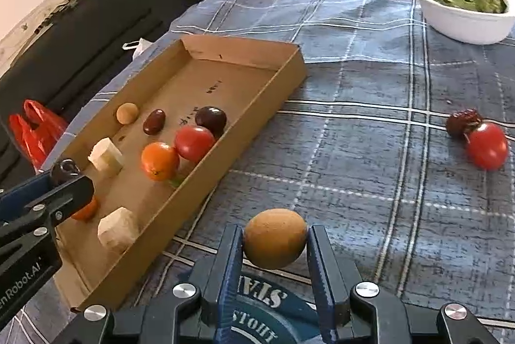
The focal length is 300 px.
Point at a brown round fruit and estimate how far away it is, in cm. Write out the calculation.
Pixel: (275, 237)
Endpoints: (243, 239), (306, 239)
Span in the image = 306 - 243 = 63 px
Real span ≈ 2.5 cm
Distance from the camera = focal length × real span / span in the image = 300 × 2.5 / 63 = 11.9 cm
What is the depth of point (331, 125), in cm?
24.6
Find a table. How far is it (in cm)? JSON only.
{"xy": [483, 235], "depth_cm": 15.0}
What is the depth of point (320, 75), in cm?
29.1
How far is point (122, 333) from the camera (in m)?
0.062
